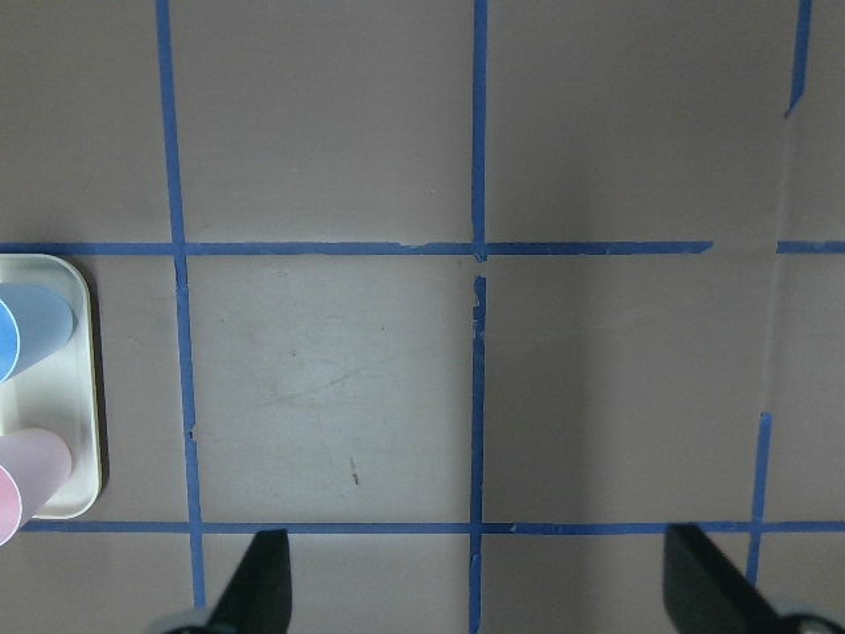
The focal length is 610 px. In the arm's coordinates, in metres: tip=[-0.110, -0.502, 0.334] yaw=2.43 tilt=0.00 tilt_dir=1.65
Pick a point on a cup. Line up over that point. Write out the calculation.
Cup: at (33, 455)
Going straight down, the gripper lands at: (442, 340)
Offset right in the image ~ -0.315 m
Offset up in the image ~ -0.074 m
Image right, in the arm's axes = (cos(yaw), sin(yaw)) = (cos(2.43), sin(2.43)) = (-0.757, 0.653)
Image up, in the arm's axes = (-sin(yaw), cos(yaw)) = (-0.653, -0.757)
Move = offset right * image right + offset up * image up = -0.315 * (-0.757, 0.653) + (-0.074) * (-0.653, -0.757) = (0.287, -0.150) m
Goal = tip + move = (-0.110, -0.502) + (0.287, -0.150) = (0.177, -0.652) m
Length of the move = sqrt(0.287**2 + (-0.150)**2) = 0.324 m
Already lined up (within 0.02 m)? 0.324 >= 0.02, so no
